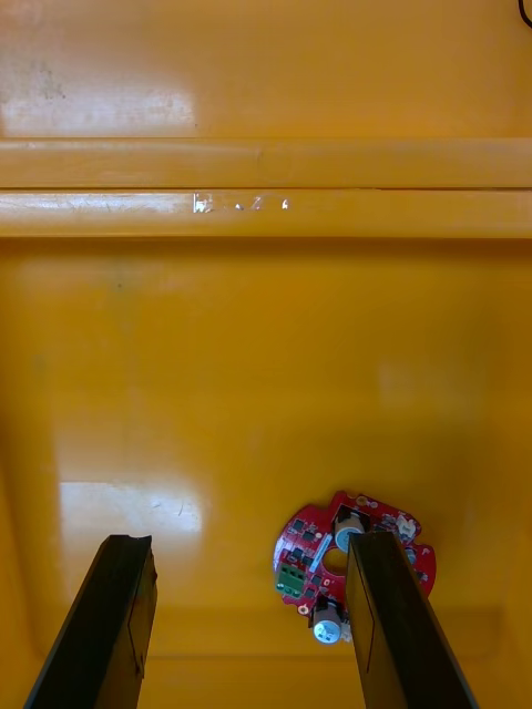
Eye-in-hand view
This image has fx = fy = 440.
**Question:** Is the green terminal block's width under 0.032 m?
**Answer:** yep

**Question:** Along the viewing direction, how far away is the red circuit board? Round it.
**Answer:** about 0.25 m

